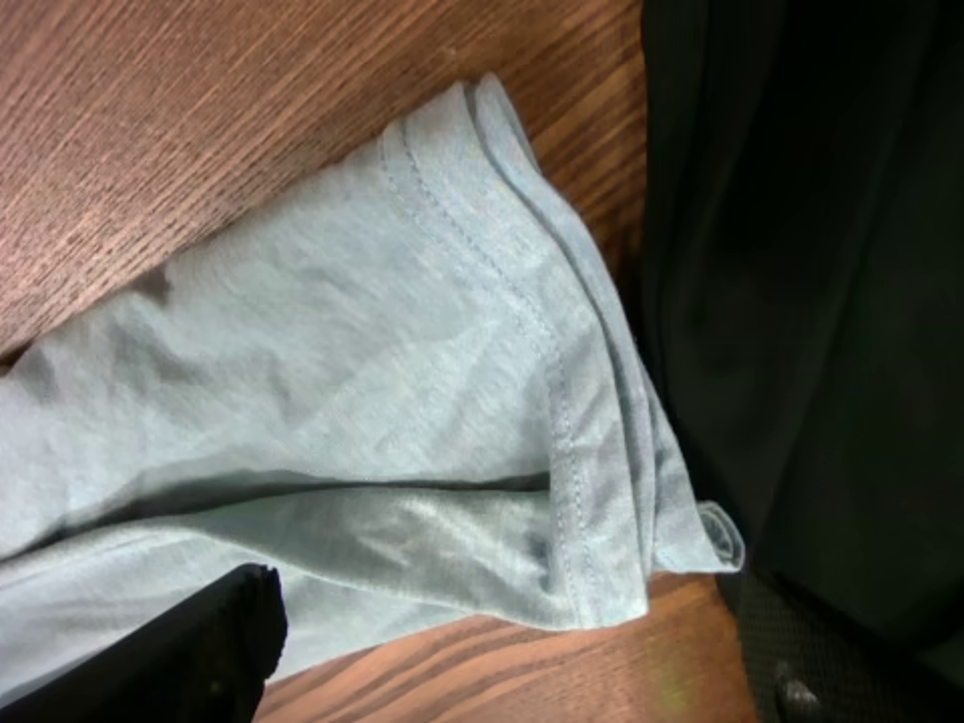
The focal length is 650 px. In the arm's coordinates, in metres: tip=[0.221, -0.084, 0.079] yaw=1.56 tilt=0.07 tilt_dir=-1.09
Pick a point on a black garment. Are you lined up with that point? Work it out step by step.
Black garment: at (902, 288)
Spot straight below the gripper: (531, 353)
Error right in the picture ≈ 0.091 m
Error up in the picture ≈ 0.018 m
Picture right, in the arm's axes = (cos(yaw), sin(yaw)) = (cos(1.56), sin(1.56)) = (0.011, 1.000)
Picture up, in the arm's axes = (-sin(yaw), cos(yaw)) = (-1.000, 0.011)
Move = error right * picture right + error up * picture up = 0.091 * (0.011, 1.000) + 0.018 * (-1.000, 0.011) = (-0.017, 0.091) m
Goal = tip + move = (0.221, -0.084) + (-0.017, 0.091) = (0.204, 0.007) m
Length of the move = sqrt((-0.017)^2 + 0.091^2) = 0.093 m
Lined up (within 0.02 m)? 0.093 >= 0.02, so no
